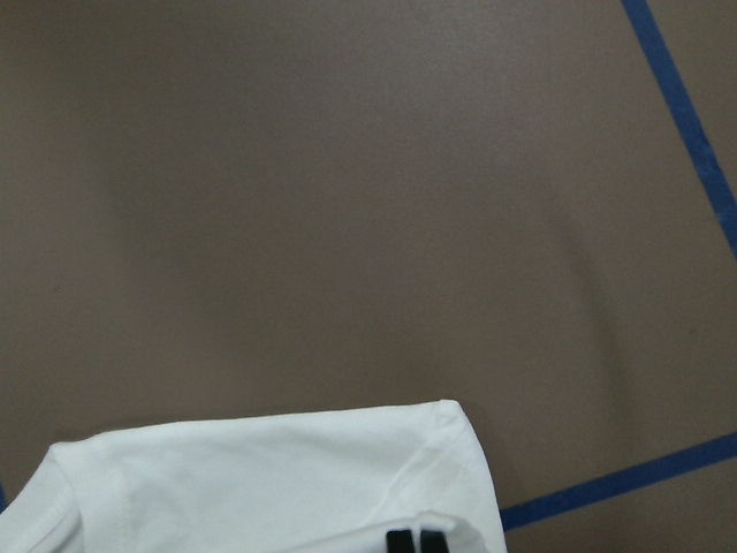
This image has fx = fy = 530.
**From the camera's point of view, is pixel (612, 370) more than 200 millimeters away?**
yep

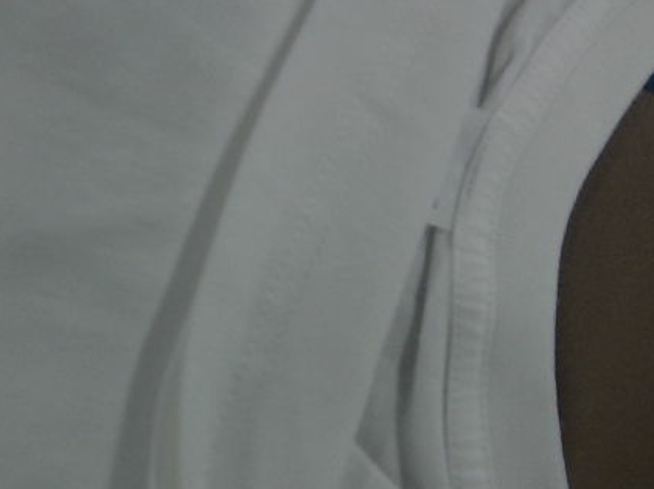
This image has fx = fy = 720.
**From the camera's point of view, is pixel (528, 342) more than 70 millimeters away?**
yep

